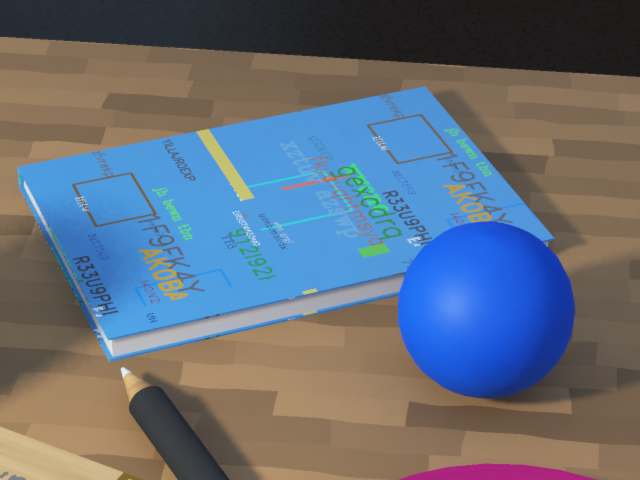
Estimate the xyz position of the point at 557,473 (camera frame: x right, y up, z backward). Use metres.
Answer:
(0.090, -0.088, -0.823)

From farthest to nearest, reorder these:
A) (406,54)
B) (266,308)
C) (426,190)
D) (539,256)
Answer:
1. (406,54)
2. (426,190)
3. (266,308)
4. (539,256)

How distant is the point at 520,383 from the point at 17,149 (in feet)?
0.99

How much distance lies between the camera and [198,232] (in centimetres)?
96.6

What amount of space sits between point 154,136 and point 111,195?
0.238 ft

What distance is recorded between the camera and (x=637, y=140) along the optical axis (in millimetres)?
1056

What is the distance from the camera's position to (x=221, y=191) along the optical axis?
0.99 meters

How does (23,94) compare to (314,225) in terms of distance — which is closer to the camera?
(314,225)

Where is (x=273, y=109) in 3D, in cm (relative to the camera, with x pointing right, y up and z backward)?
(-2.3, 6.4, -107.6)

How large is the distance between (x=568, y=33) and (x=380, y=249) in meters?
2.12

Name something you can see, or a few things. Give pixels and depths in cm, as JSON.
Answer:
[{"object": "book", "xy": [261, 217], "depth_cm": 97.6}]

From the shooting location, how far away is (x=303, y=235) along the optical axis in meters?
0.96

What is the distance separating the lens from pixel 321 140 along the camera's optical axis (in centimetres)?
103.0

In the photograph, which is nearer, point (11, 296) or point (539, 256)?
point (539, 256)

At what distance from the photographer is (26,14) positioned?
10.024 feet

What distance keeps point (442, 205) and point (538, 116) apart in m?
0.11

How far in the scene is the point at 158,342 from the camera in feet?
3.00

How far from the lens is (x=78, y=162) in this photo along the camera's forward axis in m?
1.01
